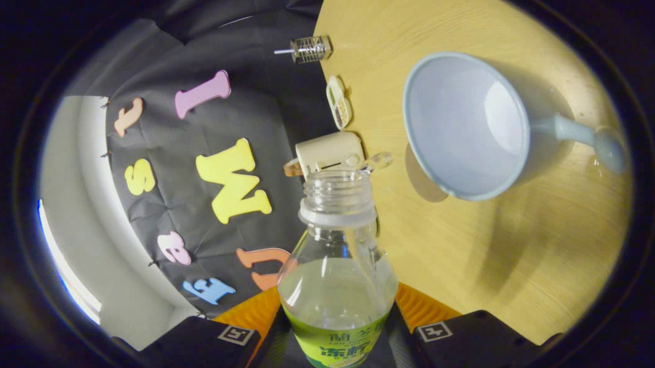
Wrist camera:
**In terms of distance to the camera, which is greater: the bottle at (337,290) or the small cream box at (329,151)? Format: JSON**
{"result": "small cream box"}

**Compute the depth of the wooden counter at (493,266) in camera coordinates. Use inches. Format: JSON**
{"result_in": 5.3}

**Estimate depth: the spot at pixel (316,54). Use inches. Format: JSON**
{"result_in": 17.7}

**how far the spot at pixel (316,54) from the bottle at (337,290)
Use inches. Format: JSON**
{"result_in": 24.1}

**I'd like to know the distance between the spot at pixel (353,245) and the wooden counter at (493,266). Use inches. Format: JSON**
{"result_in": 7.1}

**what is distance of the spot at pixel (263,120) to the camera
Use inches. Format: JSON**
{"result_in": 29.1}

